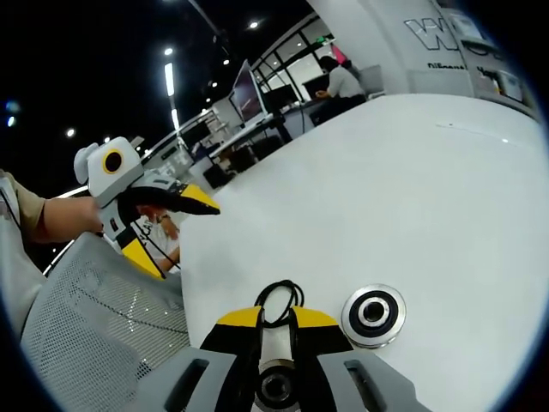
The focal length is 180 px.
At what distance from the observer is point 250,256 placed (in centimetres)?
21.9

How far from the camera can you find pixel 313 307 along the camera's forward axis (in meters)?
0.131

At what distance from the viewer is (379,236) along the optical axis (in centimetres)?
15.0

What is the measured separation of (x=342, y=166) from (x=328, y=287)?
0.710 ft

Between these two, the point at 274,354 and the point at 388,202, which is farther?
the point at 388,202

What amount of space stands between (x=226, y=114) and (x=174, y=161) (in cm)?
196.0

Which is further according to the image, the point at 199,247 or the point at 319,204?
the point at 199,247

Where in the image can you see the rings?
(279,296)

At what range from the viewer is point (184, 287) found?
0.231 meters

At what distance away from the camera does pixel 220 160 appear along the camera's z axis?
342.6 centimetres

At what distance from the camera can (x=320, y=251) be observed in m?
0.173

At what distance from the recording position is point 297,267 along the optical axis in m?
0.173

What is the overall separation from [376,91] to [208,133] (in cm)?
287.0

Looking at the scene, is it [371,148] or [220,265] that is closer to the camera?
[220,265]

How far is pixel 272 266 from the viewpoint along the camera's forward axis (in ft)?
0.619

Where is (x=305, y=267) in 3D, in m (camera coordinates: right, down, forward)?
(0.027, 0.048, 0.167)

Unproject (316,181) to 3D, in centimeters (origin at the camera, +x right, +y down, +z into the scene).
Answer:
(6.3, -5.8, 28.6)

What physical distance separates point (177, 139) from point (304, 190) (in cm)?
504.4
